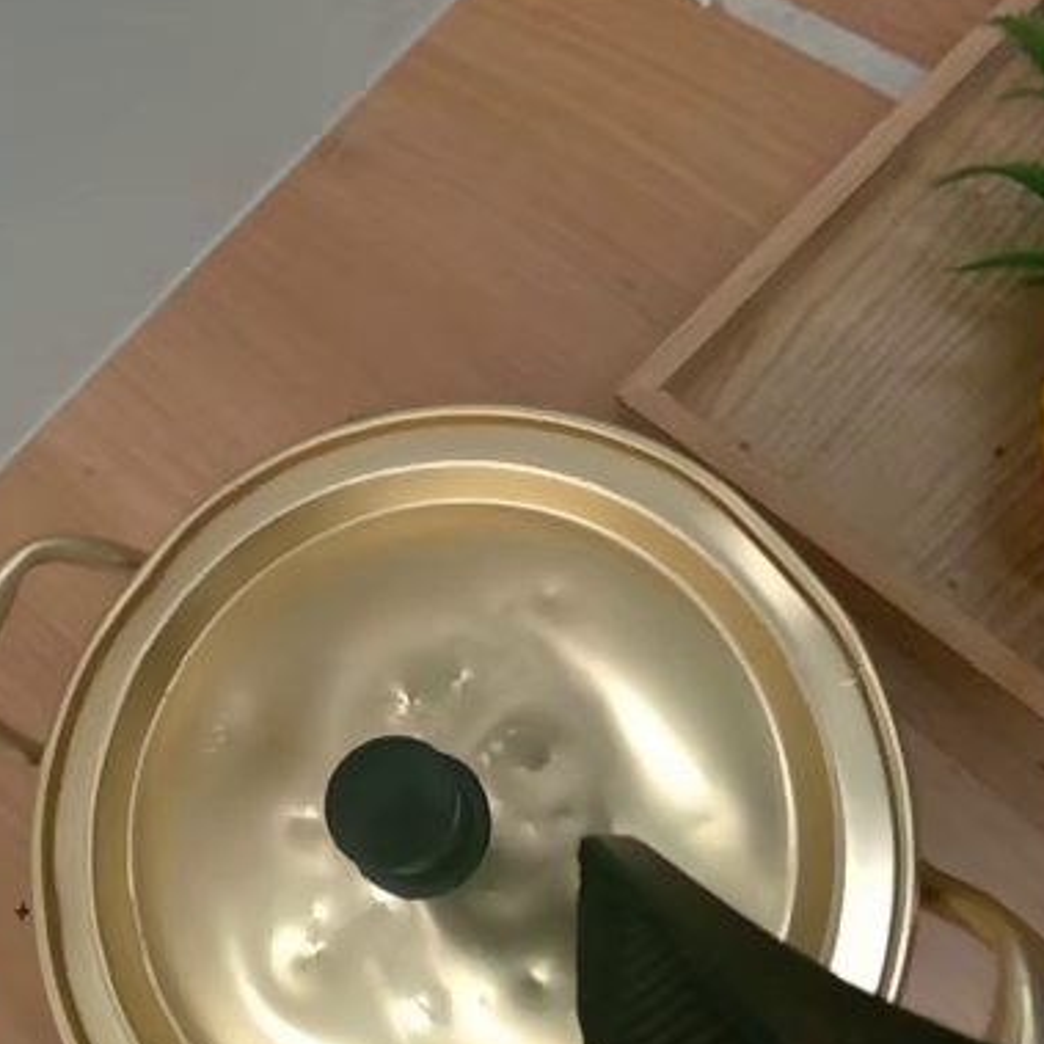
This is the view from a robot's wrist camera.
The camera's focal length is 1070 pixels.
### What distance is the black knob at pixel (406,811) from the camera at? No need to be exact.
I'd say 18 centimeters.

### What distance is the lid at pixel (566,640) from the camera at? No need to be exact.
I'd say 21 centimeters.

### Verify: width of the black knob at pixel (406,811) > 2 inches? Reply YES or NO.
NO.

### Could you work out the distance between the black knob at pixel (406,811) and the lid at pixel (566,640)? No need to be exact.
Roughly 5 centimeters in a straight line.

